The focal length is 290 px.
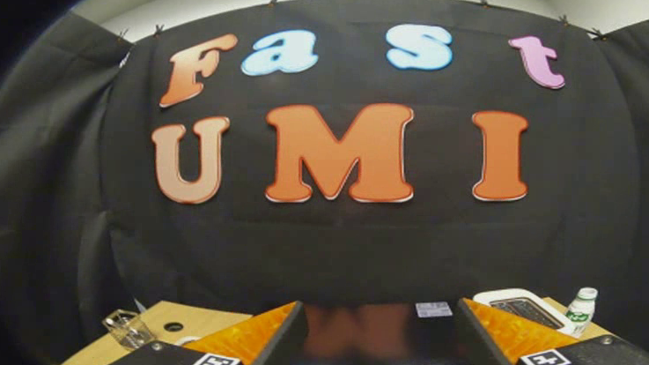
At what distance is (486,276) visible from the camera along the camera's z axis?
25.30 inches

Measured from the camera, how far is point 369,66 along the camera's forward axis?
2.328 feet

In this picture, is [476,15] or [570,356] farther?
[476,15]

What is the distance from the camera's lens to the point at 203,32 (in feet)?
2.709

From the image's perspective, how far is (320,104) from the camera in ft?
2.398

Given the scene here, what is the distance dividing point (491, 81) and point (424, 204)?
438 millimetres

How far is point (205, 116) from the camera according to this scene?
2.622ft

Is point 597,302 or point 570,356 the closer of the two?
point 570,356

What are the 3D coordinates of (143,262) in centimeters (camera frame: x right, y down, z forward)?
(-67.5, 29.9, 85.4)

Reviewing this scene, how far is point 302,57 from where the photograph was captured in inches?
29.53

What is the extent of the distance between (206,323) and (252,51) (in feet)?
2.915

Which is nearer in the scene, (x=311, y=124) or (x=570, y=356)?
(x=570, y=356)

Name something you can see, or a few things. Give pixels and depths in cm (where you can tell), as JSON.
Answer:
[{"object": "clear glass", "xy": [129, 330]}, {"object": "green label", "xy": [581, 309], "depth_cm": 31.3}]

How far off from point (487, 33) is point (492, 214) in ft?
2.054

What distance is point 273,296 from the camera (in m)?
0.755

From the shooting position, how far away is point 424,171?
0.676 m

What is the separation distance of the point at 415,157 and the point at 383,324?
0.462 meters

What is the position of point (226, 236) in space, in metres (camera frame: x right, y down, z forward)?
(-0.285, 0.169, 0.781)
